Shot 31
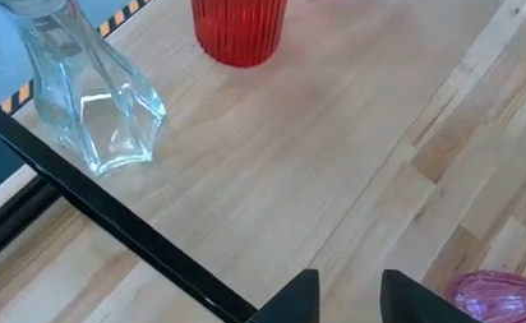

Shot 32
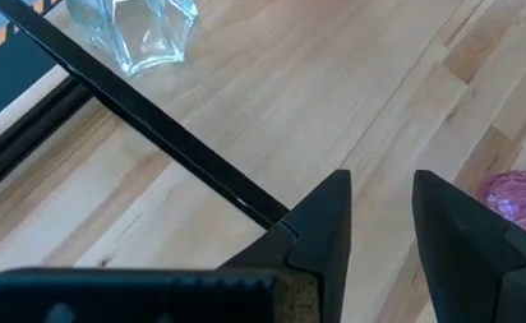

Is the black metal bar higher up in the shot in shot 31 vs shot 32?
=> No
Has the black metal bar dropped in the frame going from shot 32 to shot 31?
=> Yes
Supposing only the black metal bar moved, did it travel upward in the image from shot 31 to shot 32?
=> Yes
